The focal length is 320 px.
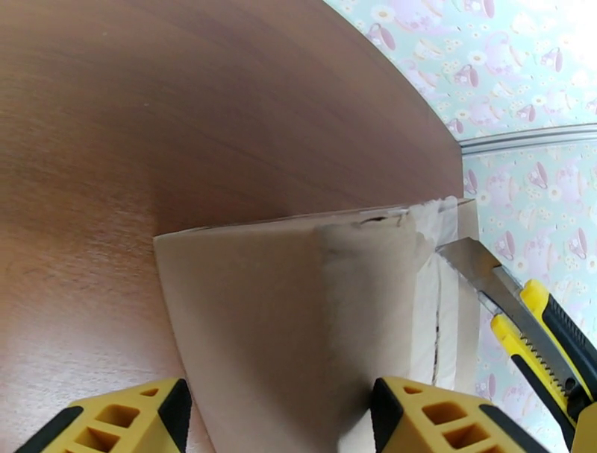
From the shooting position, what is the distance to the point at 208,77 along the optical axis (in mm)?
232

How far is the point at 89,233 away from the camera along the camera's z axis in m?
0.17

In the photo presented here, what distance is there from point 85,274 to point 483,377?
74.0 centimetres

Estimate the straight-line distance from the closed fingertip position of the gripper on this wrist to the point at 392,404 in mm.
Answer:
33

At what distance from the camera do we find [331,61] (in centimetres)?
33.5

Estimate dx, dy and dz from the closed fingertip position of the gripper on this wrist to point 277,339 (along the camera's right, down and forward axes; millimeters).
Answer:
(-4, -15, 5)

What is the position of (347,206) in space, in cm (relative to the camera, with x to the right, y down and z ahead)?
(6.9, -3.0, 33.6)

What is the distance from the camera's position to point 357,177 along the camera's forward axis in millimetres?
351

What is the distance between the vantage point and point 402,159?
42.7cm

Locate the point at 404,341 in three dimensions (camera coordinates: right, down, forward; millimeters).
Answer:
(43, 38, 100)

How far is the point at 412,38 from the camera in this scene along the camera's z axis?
40.9 cm

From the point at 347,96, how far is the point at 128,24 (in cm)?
26.1

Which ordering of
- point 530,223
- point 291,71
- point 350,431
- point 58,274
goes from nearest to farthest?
point 350,431, point 58,274, point 291,71, point 530,223

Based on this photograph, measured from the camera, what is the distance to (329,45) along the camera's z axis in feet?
1.10

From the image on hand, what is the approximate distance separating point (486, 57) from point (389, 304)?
550 mm

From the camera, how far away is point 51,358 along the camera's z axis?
14.9 centimetres

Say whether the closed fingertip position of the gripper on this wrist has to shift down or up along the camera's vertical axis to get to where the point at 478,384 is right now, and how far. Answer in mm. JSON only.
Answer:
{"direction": "down", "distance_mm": 289}

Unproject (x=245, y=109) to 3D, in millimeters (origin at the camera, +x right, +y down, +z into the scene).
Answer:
(-33, -107, 255)

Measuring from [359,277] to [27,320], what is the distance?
0.20 meters

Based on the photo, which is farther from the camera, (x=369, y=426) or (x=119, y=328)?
(x=119, y=328)

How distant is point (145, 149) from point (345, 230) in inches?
6.87

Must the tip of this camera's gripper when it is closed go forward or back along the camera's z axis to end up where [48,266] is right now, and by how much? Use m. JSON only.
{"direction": "forward", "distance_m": 0.065}

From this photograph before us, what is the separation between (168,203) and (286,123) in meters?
0.14

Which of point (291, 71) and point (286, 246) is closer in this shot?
point (286, 246)

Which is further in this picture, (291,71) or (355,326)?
(291,71)

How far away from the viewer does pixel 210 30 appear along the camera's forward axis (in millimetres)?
232

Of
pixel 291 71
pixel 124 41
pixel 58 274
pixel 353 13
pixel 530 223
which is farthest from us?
pixel 530 223
